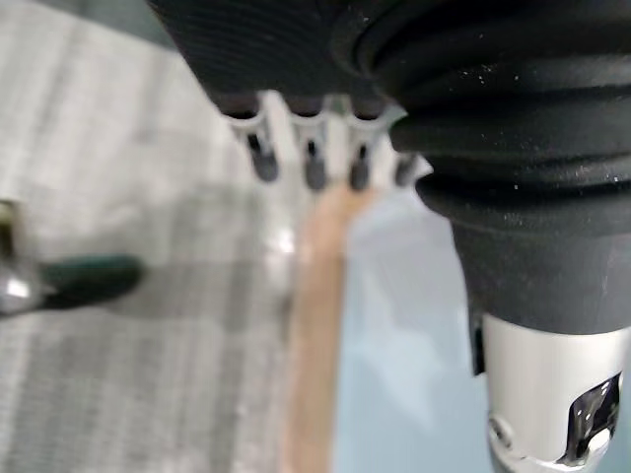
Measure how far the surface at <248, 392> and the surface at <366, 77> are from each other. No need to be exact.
46cm.

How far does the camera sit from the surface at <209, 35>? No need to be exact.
7cm.

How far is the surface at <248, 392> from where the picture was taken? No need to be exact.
43cm.

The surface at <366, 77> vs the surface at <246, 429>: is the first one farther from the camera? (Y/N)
N.

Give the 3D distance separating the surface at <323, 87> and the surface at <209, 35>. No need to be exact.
3cm.

